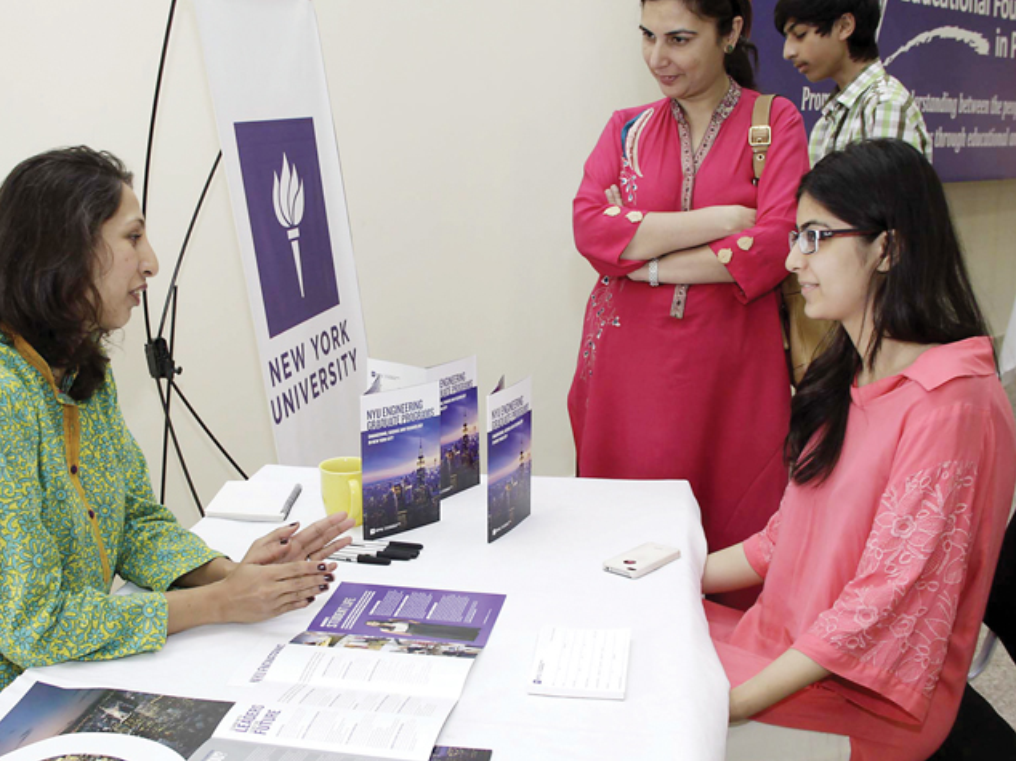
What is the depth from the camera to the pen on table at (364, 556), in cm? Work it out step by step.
Edges: (330, 554), (392, 562)
True size parallel to the image plane ≈ 9.6 cm
Apparent size = √((392 − 330)² + (562 − 554)²) = 63 px
Focal length ≈ 1000 px
Depth = focal length × true size ÷ apparent size = 1000 × 9.6 ÷ 63 = 152.4 cm
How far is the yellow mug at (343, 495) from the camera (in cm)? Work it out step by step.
Edges: (353, 456), (355, 525)
True size parallel to the image plane ≈ 11.4 cm
Apparent size = √((355 − 353)² + (525 − 456)²) = 69 px
Depth = focal length × true size ÷ apparent size = 1000 × 11.4 ÷ 69 = 165.2 cm
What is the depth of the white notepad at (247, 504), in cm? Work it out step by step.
Edges: (210, 501), (293, 505)
True size parallel to the image plane ≈ 14.8 cm
Apparent size = √((293 − 210)² + (505 − 501)²) = 83 px
Depth = focal length × true size ÷ apparent size = 1000 × 14.8 ÷ 83 = 178.3 cm
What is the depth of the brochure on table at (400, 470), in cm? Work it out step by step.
Edges: (399, 388), (402, 532)
True size parallel to the image plane ≈ 23.1 cm
Apparent size = √((402 − 399)² + (532 − 388)²) = 144 px
Depth = focal length × true size ÷ apparent size = 1000 × 23.1 ÷ 144 = 160.4 cm
